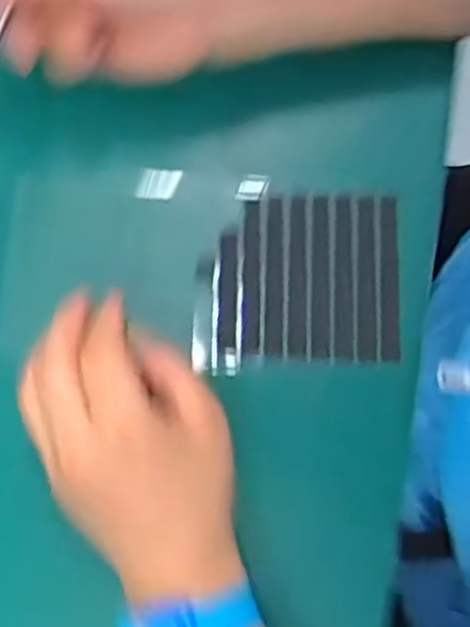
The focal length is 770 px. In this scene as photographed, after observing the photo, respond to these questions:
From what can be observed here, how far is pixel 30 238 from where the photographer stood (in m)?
0.45

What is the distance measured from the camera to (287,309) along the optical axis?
39.6 centimetres

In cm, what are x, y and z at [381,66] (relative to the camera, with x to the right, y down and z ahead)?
(7.6, -12.9, 40.2)

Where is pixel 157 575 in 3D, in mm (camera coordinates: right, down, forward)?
(-32, 108, 316)

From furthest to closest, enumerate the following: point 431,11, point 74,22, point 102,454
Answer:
point 431,11
point 74,22
point 102,454

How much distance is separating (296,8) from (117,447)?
226 millimetres

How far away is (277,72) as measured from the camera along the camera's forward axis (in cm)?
39.2

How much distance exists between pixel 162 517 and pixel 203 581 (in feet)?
0.10

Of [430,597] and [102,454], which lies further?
[430,597]

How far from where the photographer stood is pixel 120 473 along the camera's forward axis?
0.31 meters

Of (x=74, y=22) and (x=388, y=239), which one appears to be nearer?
(x=74, y=22)

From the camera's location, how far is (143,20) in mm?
360

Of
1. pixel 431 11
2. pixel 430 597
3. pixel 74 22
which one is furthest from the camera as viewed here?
pixel 430 597

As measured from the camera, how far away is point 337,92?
405 millimetres

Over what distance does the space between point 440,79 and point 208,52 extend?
127 mm

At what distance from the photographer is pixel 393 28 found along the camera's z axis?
39.5 cm

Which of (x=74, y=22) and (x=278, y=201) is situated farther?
(x=278, y=201)

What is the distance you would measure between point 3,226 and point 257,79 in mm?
167

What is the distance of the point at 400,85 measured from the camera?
16.09 inches

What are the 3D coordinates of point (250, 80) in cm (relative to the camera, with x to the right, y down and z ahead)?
(0.8, -11.9, 39.2)

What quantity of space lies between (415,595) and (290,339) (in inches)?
7.62

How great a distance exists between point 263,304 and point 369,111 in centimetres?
12.0

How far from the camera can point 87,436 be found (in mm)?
315
